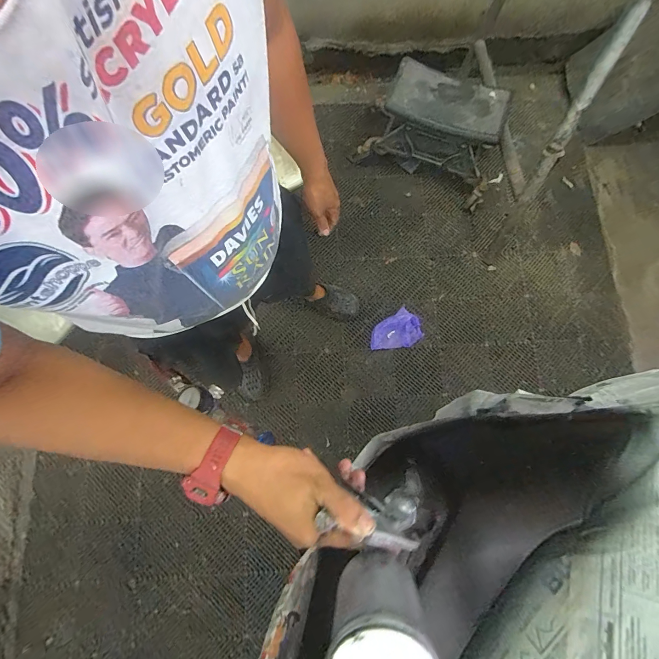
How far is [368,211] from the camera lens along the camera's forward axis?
1.576 metres

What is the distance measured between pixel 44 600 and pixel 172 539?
1.551 feet

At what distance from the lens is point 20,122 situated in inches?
6.87

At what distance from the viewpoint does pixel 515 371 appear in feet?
4.581

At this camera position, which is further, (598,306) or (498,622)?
(598,306)

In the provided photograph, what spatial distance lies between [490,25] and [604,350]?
4.879 feet

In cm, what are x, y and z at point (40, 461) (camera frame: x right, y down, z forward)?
(-111.2, 50.6, 131.1)

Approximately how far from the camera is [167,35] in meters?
0.202

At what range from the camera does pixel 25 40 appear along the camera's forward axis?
0.147 m

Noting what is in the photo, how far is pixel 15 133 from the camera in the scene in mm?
177

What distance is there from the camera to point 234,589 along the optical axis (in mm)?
1221

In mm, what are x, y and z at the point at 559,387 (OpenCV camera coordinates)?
(920, 231, 1365)

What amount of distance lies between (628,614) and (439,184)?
156.5cm

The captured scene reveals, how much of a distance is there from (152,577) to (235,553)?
0.298m

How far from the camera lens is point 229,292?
43.9cm

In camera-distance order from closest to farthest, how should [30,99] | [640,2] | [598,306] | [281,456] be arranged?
[30,99], [281,456], [640,2], [598,306]

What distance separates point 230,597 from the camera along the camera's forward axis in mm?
1214

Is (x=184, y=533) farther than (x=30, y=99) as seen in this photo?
Yes

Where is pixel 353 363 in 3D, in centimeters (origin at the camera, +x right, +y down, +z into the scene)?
(9.8, 14.0, 141.6)

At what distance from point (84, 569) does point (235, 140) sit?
159.2cm

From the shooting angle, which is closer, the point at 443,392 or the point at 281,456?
the point at 281,456

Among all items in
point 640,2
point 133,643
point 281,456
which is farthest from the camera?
point 133,643

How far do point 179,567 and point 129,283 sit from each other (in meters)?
1.367
